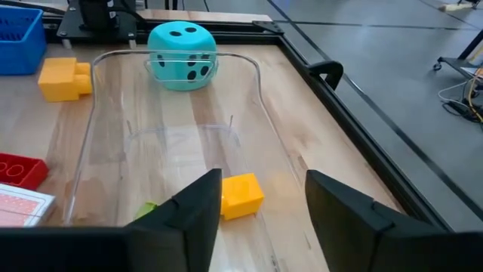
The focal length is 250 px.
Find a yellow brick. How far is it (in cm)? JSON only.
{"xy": [241, 196], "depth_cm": 24.1}
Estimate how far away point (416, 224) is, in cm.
6.2
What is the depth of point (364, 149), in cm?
35.4
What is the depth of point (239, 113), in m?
0.380
